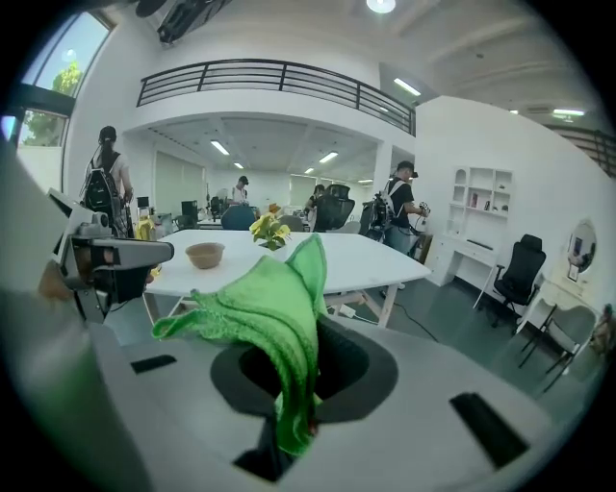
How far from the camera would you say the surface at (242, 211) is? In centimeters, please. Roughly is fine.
165 centimeters
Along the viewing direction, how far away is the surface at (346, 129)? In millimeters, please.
2062 millimeters
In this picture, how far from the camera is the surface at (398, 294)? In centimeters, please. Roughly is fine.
151 centimeters
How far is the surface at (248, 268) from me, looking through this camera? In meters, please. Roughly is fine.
0.38 meters
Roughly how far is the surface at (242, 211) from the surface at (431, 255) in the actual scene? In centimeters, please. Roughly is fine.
272 centimeters
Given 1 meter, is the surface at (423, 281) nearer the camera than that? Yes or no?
no
